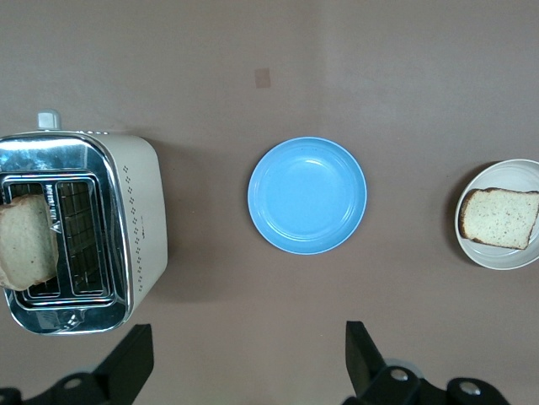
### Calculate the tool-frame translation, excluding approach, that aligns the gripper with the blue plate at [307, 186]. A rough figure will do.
right by 7 centimetres and up by 6 centimetres

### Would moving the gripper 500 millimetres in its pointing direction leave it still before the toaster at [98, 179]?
no

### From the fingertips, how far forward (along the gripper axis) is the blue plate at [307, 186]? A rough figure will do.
40 centimetres

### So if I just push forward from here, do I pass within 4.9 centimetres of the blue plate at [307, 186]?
no

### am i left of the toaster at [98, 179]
no

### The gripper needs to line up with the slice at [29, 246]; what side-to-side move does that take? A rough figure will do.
left by 27 centimetres

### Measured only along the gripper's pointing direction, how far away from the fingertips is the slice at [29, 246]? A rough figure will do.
21 centimetres

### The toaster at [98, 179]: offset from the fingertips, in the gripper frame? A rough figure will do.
left by 19 centimetres, up by 7 centimetres and forward by 21 centimetres

